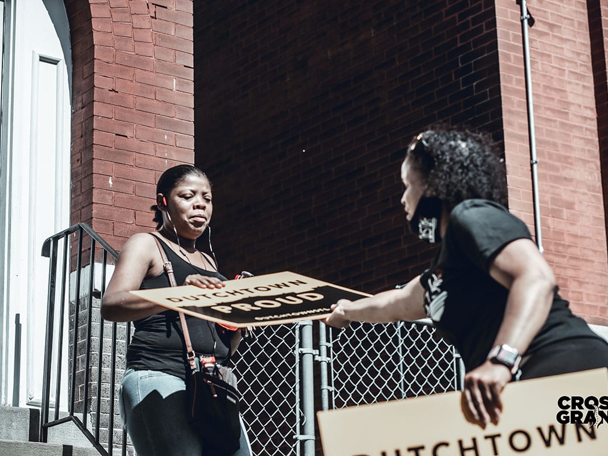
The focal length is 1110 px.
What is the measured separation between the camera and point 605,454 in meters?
3.01

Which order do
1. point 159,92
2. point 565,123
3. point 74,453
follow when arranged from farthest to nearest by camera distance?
point 565,123 > point 159,92 > point 74,453

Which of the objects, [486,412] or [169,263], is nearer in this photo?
[486,412]

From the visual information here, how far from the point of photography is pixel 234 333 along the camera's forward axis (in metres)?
4.65

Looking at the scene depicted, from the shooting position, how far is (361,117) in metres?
11.0

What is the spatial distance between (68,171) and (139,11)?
129cm

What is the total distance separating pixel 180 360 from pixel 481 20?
6.32 metres

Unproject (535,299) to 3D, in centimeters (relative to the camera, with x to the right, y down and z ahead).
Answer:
(62, 19, 299)

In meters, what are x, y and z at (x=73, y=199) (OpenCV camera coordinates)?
(-1.54, -0.19, 7.38)

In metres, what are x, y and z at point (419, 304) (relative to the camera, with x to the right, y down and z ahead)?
(0.38, 0.26, 3.71)

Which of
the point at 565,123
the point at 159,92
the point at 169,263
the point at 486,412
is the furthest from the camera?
the point at 565,123

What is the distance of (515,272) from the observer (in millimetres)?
3042

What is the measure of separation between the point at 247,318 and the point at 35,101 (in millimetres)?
3967

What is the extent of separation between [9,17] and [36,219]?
1418mm

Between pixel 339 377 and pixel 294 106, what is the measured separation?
2.95 meters

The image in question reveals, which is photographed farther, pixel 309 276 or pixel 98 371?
pixel 309 276

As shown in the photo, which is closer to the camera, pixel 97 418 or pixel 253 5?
pixel 97 418

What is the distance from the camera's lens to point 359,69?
36.4 feet

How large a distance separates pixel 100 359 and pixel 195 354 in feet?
6.94

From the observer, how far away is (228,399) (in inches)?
174

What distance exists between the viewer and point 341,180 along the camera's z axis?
11.1 m

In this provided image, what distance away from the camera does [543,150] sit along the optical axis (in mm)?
9595

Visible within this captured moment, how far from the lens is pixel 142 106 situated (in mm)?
7659
